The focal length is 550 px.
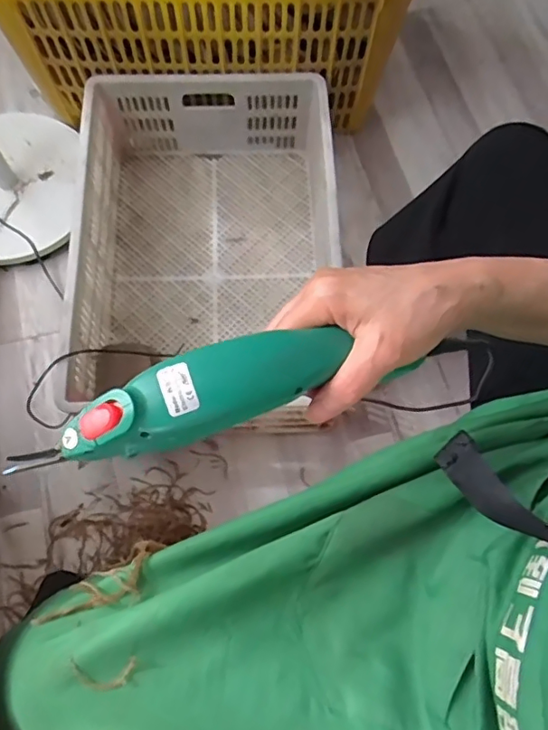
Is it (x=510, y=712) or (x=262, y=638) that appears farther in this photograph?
(x=262, y=638)

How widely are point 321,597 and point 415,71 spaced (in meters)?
1.185

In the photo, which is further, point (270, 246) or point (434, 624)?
point (270, 246)

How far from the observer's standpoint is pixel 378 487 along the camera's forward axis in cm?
42.8

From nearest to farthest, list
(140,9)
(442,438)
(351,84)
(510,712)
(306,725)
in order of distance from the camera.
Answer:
1. (510,712)
2. (306,725)
3. (442,438)
4. (140,9)
5. (351,84)

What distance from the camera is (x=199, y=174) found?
45.33 inches

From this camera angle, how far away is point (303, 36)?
0.933 meters

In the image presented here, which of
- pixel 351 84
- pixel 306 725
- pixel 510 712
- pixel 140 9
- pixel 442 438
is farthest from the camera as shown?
pixel 351 84

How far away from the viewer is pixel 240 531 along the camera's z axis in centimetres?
42.5

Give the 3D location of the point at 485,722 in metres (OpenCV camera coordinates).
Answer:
(0.123, 0.208, 0.323)

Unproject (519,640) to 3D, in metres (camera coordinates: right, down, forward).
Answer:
(0.136, 0.152, 0.307)

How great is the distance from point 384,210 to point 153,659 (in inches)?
38.58

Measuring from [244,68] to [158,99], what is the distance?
0.173m

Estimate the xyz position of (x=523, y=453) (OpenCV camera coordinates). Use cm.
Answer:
(18.0, 6.4, 40.1)

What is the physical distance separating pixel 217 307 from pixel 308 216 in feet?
0.865

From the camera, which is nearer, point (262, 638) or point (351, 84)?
point (262, 638)

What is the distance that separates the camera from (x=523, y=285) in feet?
1.040

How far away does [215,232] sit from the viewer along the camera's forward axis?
109.9 cm

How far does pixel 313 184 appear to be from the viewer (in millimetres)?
1125

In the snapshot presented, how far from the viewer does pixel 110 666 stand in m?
0.365

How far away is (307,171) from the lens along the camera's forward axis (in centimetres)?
114.7

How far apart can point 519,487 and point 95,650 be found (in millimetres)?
304

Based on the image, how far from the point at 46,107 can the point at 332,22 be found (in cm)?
65.5
